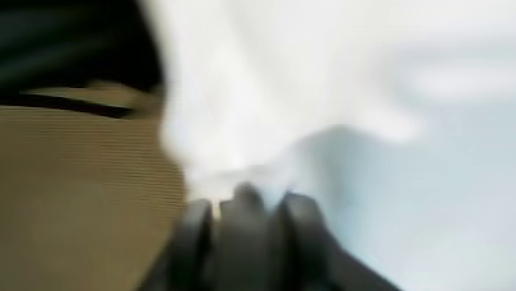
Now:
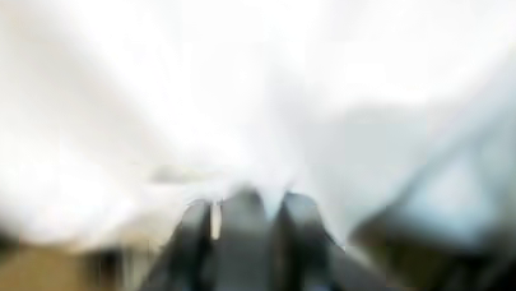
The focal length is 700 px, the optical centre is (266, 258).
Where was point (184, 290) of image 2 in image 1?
on the gripper
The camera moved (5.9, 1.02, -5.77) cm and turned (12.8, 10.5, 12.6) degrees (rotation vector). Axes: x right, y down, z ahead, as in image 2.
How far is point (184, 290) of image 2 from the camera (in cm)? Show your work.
Same point in image 1: it moves with the camera, so can't triangulate
Depth ≈ 9.5 cm
